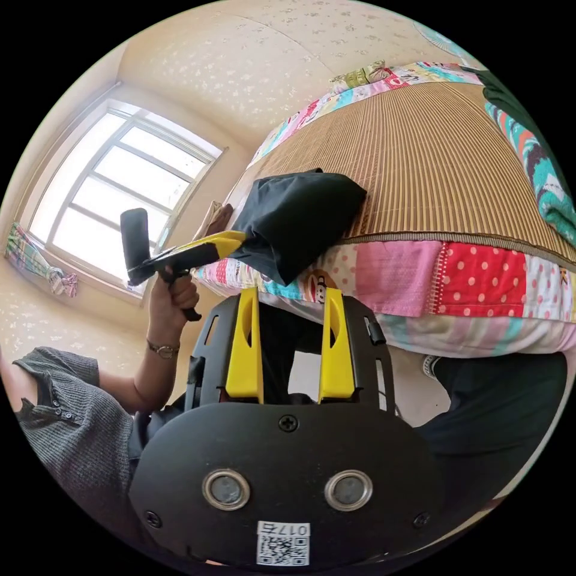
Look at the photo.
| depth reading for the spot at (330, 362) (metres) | 0.07 |
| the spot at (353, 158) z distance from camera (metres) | 0.27 |
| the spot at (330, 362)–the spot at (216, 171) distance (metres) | 1.95 |
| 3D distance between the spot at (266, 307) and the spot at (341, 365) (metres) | 0.38 |
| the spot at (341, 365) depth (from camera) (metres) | 0.07 |
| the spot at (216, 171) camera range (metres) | 1.35 |
